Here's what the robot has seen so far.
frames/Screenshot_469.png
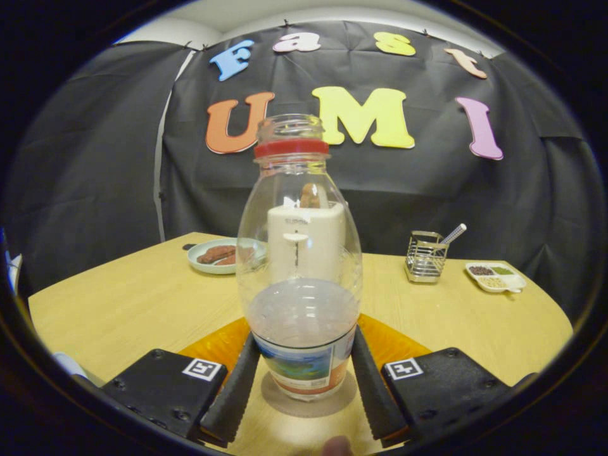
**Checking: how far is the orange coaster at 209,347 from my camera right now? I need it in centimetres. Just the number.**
8.7

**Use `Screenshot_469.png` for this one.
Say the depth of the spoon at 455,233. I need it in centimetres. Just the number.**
29.5

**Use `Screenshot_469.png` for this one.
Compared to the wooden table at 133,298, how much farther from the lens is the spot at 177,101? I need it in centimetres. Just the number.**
48.4

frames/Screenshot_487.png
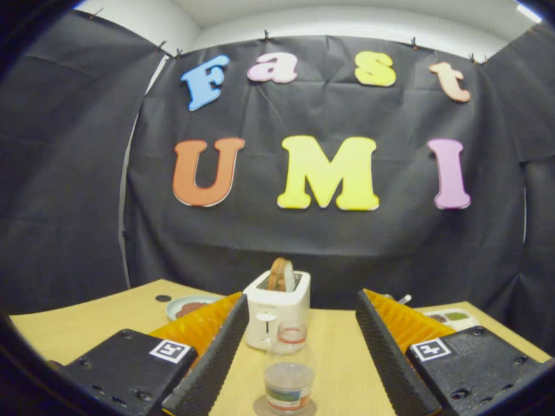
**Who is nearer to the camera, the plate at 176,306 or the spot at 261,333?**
spot at 261,333

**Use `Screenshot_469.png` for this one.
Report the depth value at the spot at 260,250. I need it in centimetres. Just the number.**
8.7

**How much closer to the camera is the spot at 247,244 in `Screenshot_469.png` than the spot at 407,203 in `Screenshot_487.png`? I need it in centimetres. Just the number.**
56.4

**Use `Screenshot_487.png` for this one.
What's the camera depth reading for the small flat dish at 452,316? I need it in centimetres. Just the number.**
41.5

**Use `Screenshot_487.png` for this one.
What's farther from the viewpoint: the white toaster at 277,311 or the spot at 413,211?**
spot at 413,211

